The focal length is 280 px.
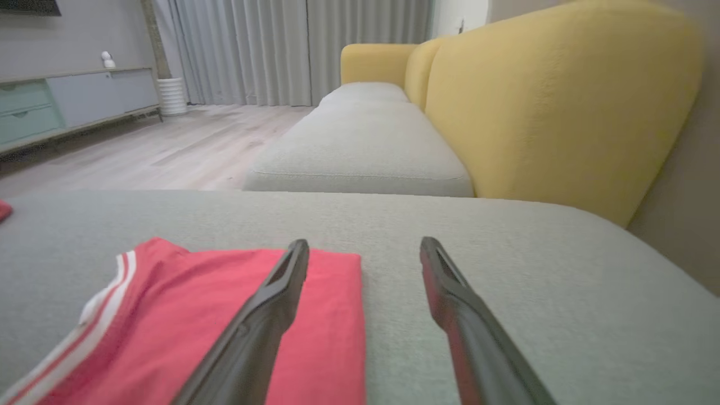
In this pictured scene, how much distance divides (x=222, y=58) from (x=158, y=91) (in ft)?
3.501

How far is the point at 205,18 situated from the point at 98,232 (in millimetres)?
4022

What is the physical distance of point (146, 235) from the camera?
32.4cm

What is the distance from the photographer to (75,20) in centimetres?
205.9

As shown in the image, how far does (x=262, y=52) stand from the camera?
3.355m

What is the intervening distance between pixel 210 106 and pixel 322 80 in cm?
150.8

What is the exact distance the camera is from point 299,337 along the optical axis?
18.4cm

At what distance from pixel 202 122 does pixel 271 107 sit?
1.060m

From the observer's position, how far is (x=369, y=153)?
27.35 inches

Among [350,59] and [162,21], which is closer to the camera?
[350,59]

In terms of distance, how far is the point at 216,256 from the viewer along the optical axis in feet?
0.794

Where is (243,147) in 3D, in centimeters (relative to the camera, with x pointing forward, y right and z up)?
(200.7, -84.6, 56.5)

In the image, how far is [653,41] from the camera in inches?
16.26

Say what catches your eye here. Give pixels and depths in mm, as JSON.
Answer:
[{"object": "garment", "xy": [168, 314], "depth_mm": 191}]

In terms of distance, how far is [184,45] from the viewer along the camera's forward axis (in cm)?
329.8

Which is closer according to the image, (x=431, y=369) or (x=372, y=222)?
(x=431, y=369)

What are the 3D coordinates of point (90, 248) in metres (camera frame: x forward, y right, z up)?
(0.301, -0.303, -0.026)

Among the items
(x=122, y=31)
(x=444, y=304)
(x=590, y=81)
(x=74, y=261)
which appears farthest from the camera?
(x=122, y=31)
